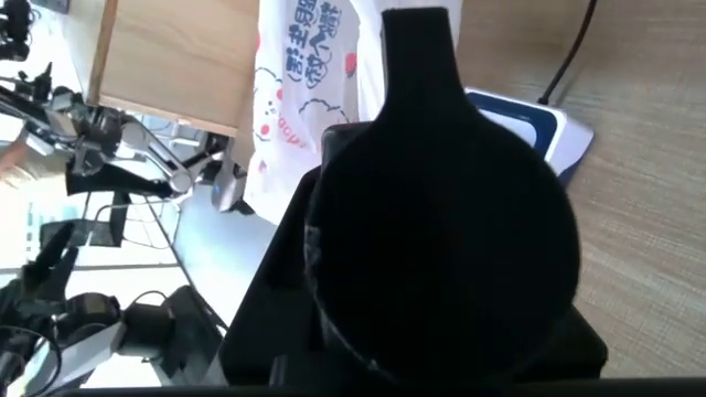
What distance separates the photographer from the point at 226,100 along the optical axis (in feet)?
2.503

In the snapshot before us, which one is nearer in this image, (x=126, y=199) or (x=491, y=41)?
(x=491, y=41)

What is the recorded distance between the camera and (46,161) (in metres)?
1.915

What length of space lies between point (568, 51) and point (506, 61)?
5.6 centimetres

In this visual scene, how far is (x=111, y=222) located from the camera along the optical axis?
2.625 meters

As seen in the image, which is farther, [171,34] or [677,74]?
[171,34]

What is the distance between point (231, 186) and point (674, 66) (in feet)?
6.092

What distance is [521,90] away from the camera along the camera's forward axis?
348mm

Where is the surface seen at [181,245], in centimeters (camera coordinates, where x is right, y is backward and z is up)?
(-139.8, -292.4, -39.8)

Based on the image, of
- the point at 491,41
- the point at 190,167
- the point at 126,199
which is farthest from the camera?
the point at 126,199

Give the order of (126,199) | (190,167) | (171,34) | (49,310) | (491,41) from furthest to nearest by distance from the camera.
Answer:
(126,199)
(190,167)
(171,34)
(49,310)
(491,41)

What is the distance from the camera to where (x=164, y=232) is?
3.121 m

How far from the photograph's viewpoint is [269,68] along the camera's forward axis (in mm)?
384

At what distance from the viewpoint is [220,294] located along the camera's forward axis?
2.315 metres

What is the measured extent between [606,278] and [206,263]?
259.5cm

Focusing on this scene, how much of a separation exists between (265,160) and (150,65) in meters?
0.424

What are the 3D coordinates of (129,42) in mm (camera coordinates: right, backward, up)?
(-392, -627, 270)

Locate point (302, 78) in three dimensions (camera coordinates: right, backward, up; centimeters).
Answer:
(-6.0, -42.8, 14.0)

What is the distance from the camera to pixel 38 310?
472 mm

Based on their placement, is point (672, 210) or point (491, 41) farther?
point (491, 41)

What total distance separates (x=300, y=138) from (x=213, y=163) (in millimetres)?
1749

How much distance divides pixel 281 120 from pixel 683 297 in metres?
0.383

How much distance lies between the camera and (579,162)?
11.97 inches
